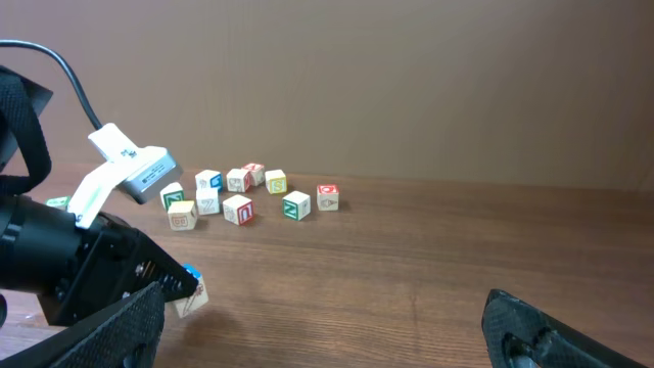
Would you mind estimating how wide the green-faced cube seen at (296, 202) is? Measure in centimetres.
~3.9 cm
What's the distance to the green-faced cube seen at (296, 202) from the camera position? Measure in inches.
~18.9 in
